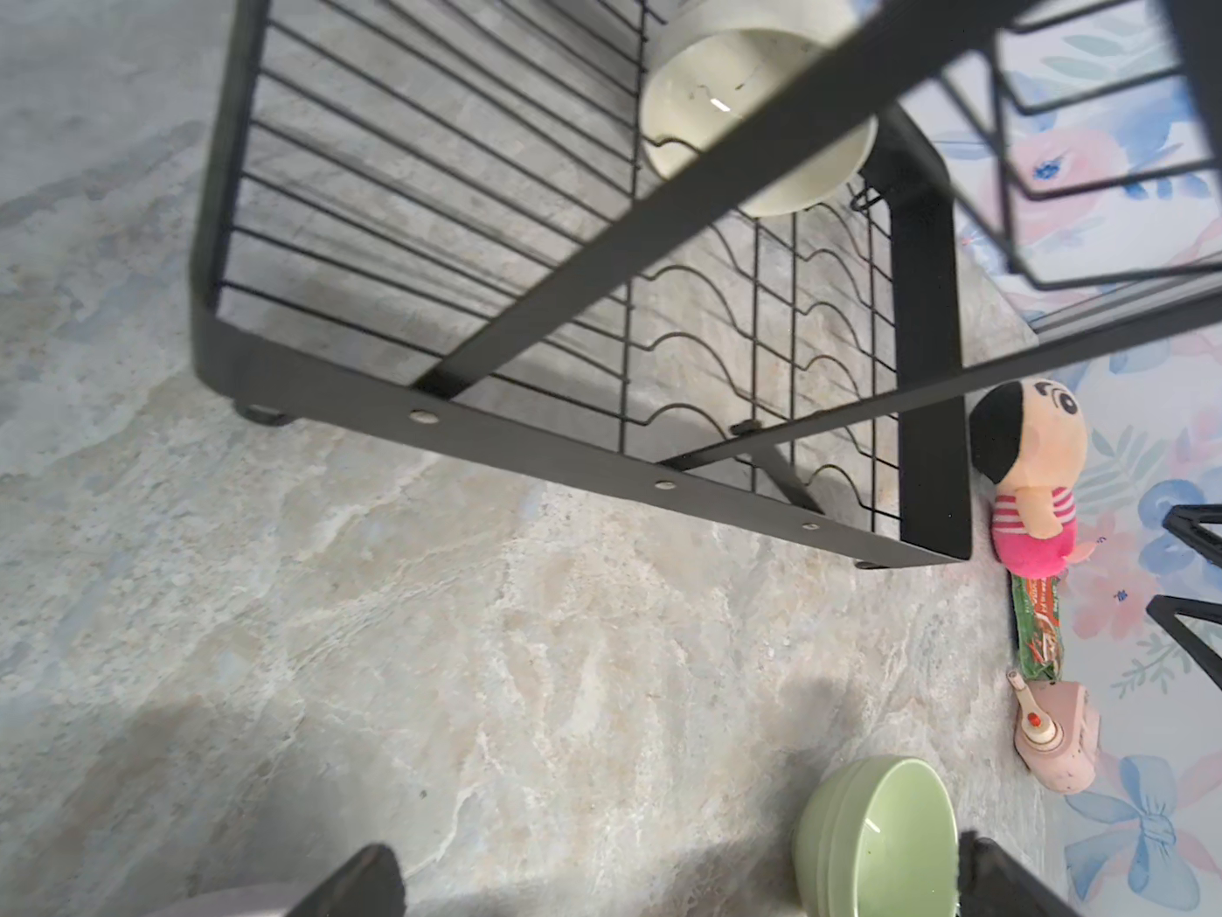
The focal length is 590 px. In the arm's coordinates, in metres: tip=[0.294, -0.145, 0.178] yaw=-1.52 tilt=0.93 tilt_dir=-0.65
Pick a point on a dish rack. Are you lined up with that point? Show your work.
Dish rack: pixel (461, 286)
Where the gripper would land if lowered vertically: (394, 748)
Error right in the image ~ 0.009 m
Error up in the image ~ 0.176 m
Image right, in the arm's axes = (cos(yaw), sin(yaw)) = (cos(-1.52), sin(-1.52)) = (0.051, -0.999)
Image up, in the arm's axes = (-sin(yaw), cos(yaw)) = (0.999, 0.051)
Move = error right * image right + error up * image up = 0.009 * (0.051, -0.999) + 0.176 * (0.999, 0.051) = (0.176, 0.000) m
Goal = tip + move = (0.294, -0.145) + (0.176, 0.000) = (0.470, -0.145) m
Distance to move = sqrt(0.176**2 + 0.000**2) = 0.176 m
Lined up (within 0.02 m)? 0.176 >= 0.02, so no
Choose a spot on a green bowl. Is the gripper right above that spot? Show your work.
Green bowl: pixel (850, 864)
Where the gripper would land if lowered vertically: (394, 748)
Error right in the image ~ 0.203 m
Error up in the image ~ -0.064 m
Image right, in the arm's axes = (cos(yaw), sin(yaw)) = (cos(-1.52), sin(-1.52)) = (0.051, -0.999)
Image up, in the arm's axes = (-sin(yaw), cos(yaw)) = (0.999, 0.051)
Move = error right * image right + error up * image up = 0.203 * (0.051, -0.999) + (-0.064) * (0.999, 0.051) = (-0.054, -0.206) m
Goal = tip + move = (0.294, -0.145) + (-0.054, -0.206) = (0.240, -0.351) m
Distance to move = sqrt((-0.054)**2 + (-0.206)**2) = 0.213 m
Lined up (within 0.02 m)? 0.213 >= 0.02, so no
